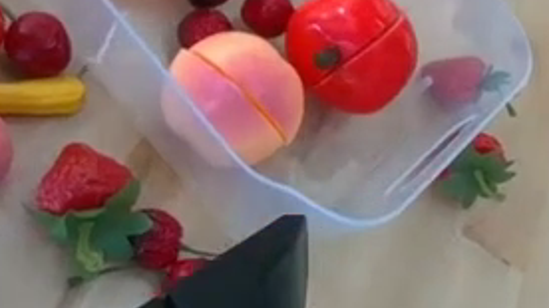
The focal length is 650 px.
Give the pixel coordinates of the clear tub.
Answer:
[404, 155]

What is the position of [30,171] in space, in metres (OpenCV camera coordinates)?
(-0.087, 0.006, 0.254)

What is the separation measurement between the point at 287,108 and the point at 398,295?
0.340ft

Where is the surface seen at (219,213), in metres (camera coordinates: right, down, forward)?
(-0.021, 0.024, 0.273)

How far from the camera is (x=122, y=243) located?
241 millimetres

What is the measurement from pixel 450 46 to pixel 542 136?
0.255 feet

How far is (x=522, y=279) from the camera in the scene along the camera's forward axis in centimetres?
32.2

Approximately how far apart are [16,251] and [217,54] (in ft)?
0.322

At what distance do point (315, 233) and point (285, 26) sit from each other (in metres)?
0.096

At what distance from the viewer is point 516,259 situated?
0.325 meters

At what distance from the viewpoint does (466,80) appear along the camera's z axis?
32.9 centimetres

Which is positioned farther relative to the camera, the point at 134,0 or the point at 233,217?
the point at 134,0

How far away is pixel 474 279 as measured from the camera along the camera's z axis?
31.1 cm

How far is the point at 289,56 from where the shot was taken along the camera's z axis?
0.937ft

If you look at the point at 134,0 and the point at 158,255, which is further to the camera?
the point at 134,0

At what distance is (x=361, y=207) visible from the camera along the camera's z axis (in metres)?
0.301

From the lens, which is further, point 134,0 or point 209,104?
point 134,0

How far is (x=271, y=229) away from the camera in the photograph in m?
0.101
